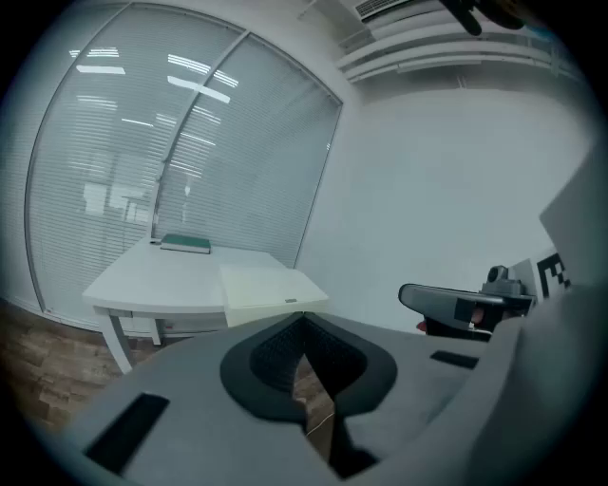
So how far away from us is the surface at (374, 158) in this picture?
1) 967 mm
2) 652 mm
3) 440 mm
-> 1
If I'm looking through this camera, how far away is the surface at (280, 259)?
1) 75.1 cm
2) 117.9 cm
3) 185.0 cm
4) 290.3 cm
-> 2
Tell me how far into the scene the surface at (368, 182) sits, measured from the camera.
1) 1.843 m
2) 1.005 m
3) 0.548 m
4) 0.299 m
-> 2
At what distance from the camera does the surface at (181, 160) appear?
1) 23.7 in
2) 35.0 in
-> 1
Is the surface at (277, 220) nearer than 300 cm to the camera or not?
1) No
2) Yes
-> 2
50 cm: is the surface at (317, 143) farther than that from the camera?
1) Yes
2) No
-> 1
